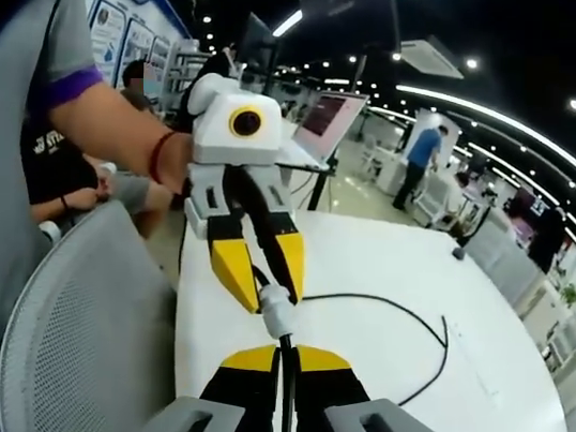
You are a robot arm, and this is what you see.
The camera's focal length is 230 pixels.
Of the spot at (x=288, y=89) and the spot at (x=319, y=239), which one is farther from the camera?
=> The spot at (x=288, y=89) is more distant.
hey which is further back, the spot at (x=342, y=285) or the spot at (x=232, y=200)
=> Looks like the spot at (x=342, y=285).
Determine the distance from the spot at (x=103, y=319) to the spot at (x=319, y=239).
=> That's roughly 51 cm.
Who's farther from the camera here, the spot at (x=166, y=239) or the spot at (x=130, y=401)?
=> It's the spot at (x=166, y=239).
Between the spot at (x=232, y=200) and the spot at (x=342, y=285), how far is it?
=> 33 cm
